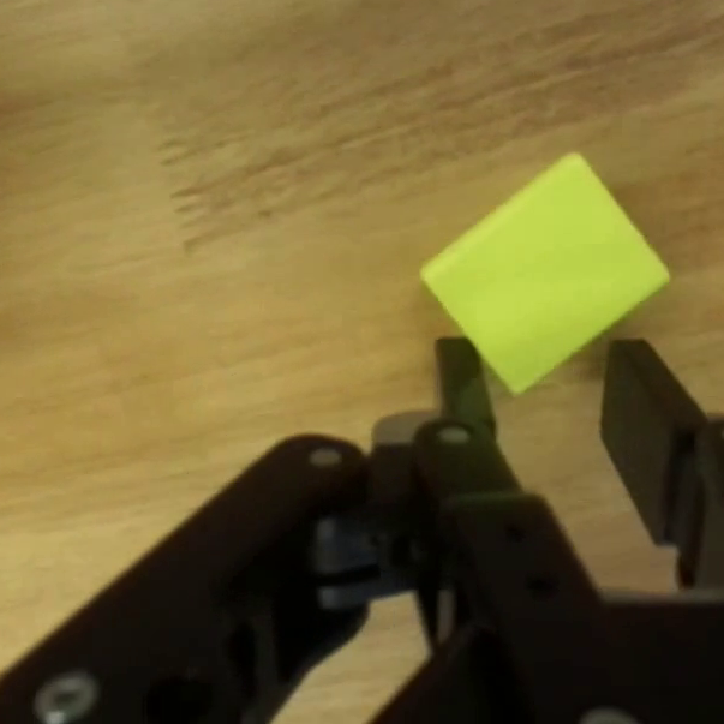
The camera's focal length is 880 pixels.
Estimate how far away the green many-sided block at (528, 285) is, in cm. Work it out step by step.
Real span ≈ 3.4 cm
Opposite edges: (465, 334), (623, 214)
Span in the image = √((623 − 465)² + (334 − 214)²) = 198 px
Depth = focal length × real span / span in the image = 880 × 3.4 / 198 = 15.1 cm
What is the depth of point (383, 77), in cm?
17.2
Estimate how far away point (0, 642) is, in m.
0.19
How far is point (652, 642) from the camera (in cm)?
8.8
